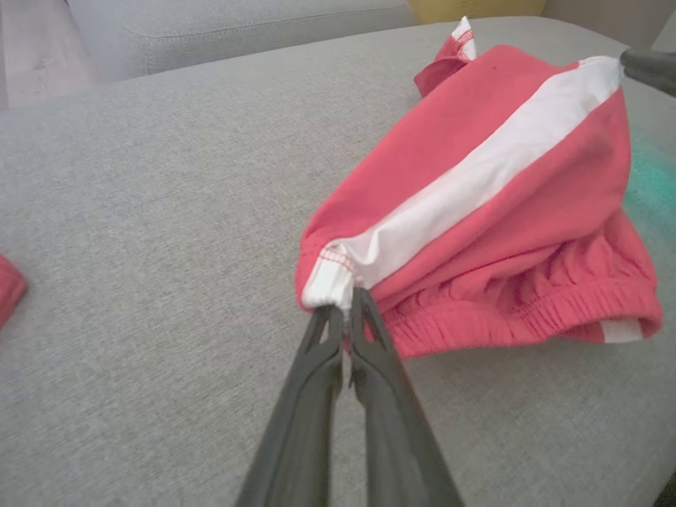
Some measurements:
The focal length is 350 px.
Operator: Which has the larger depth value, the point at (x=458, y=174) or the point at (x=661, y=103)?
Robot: point at (x=661, y=103)
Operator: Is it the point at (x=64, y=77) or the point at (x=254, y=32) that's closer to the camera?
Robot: point at (x=254, y=32)
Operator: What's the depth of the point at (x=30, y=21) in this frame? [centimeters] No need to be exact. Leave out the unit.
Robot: 141
